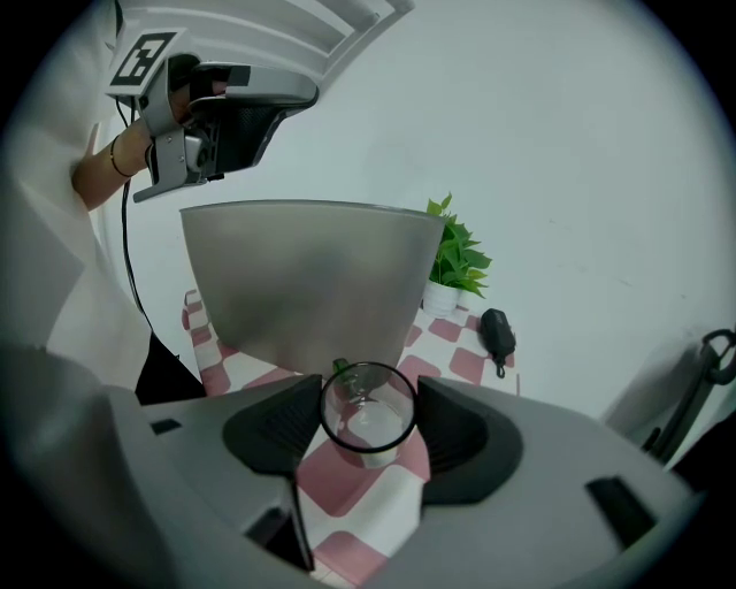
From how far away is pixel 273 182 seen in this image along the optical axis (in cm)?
63.0

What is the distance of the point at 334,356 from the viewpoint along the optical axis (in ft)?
0.661

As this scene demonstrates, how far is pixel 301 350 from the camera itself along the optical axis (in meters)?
0.206

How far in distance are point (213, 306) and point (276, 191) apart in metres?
0.687

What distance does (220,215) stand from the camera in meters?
0.133

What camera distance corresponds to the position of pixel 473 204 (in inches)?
15.39

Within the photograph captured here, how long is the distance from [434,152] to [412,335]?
503mm

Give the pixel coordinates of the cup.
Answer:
(369,411)

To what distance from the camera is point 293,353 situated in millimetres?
213

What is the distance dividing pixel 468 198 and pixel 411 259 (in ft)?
1.342

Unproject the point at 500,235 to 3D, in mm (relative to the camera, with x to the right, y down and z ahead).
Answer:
(338, -146, 372)

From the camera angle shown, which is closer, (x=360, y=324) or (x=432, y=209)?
(x=360, y=324)

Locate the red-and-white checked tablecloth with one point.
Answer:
[344, 476]

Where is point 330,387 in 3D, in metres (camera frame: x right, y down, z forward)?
(-0.022, 0.054, 0.090)

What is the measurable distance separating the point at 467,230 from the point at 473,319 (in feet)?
0.795

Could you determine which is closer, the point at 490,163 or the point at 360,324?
the point at 360,324

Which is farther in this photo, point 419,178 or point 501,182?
point 419,178

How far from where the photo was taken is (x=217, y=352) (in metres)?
0.232

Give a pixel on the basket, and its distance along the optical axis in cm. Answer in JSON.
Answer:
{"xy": [309, 276], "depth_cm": 15.2}

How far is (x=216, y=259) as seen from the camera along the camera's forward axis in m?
0.159
